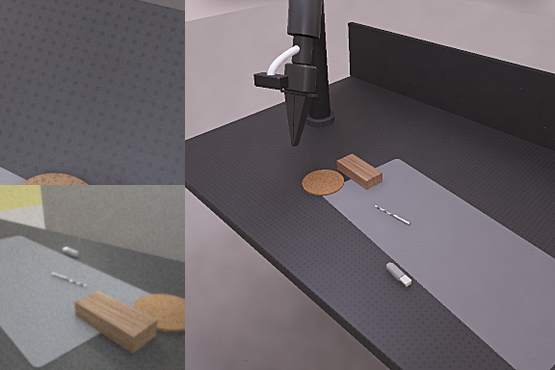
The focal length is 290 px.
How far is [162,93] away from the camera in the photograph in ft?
0.854

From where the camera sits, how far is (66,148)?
256mm

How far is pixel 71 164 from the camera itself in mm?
253

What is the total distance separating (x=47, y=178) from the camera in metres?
0.247

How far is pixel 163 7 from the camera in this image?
276 mm

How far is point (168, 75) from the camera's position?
26.3cm
